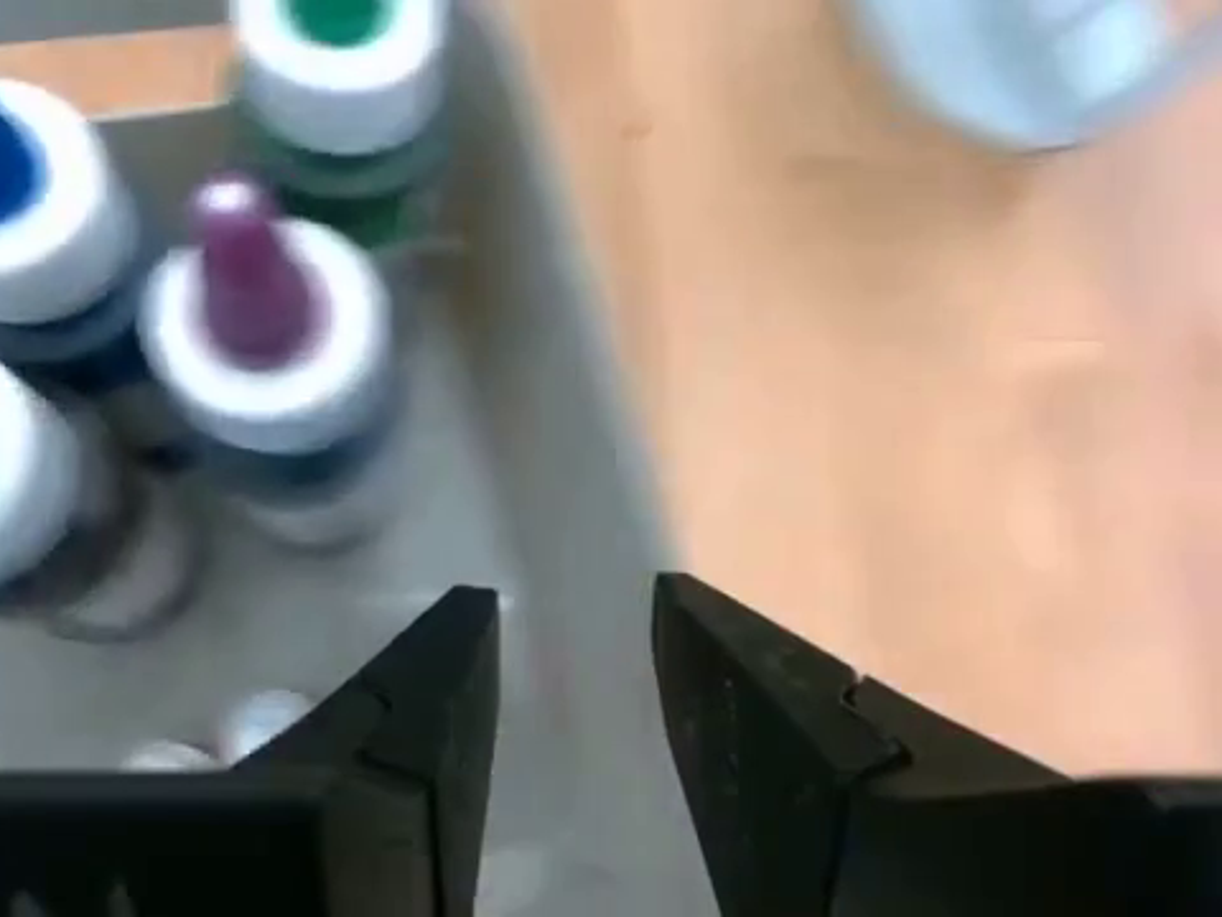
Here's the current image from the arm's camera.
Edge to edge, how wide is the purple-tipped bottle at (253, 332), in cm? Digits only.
1.1
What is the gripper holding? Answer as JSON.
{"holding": null}
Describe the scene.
A grey tray on a light wooden surface holds several small bottles with white caps, including ones with blue, green and purple tips. Two black gripper jaws reach in from the bottom, and part of a pale blue object shows at the top right. The picture is rather blurry.
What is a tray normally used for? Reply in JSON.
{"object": "tray", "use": "holding or carrying items"}
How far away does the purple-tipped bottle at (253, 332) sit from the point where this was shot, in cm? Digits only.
9.4
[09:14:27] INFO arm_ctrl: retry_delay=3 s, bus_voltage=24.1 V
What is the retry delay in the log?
The retry delay is 3 s.
